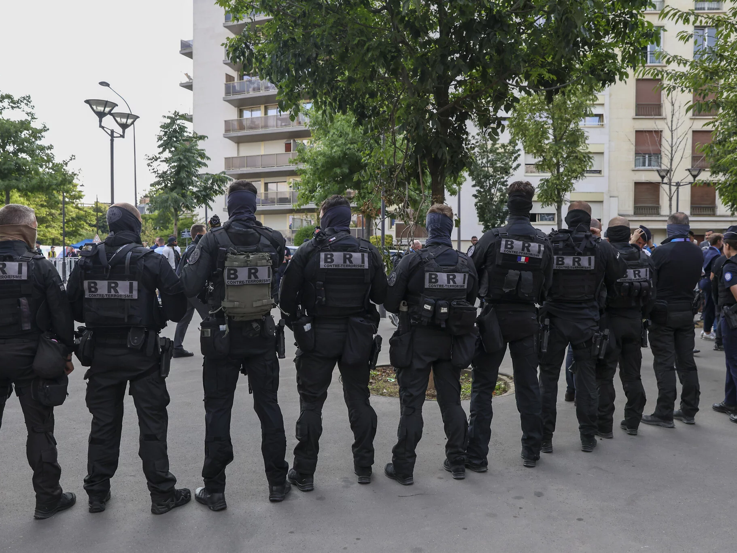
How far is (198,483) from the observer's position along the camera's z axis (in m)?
4.36

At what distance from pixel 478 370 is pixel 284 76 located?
159 inches

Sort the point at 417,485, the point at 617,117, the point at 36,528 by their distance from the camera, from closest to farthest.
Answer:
1. the point at 36,528
2. the point at 417,485
3. the point at 617,117

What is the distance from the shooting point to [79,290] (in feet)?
13.2

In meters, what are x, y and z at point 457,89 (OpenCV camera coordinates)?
(1.16, -2.42, 7.49)

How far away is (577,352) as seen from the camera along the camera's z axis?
522 centimetres

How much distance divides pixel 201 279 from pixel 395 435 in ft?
8.17

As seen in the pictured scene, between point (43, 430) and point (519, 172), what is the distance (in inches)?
1477

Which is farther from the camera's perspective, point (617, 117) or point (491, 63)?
point (617, 117)

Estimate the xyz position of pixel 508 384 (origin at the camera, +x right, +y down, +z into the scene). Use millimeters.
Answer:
(1801, 1397, 7460)

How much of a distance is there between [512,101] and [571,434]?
4.06m

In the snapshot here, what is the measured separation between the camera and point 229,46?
7.24 m

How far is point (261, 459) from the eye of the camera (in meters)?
4.83

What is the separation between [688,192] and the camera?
36805mm

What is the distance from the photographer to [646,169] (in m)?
37.1

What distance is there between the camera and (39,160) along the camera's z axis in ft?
77.9

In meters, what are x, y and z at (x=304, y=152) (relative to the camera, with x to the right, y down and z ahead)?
(-2.89, -5.55, 25.83)

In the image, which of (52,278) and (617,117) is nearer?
(52,278)

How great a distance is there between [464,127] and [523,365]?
11.5 ft

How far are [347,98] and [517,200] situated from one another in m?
3.27

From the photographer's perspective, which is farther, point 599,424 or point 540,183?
point 540,183

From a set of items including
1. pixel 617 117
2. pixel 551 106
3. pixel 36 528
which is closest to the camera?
pixel 36 528

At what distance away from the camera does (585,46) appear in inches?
261
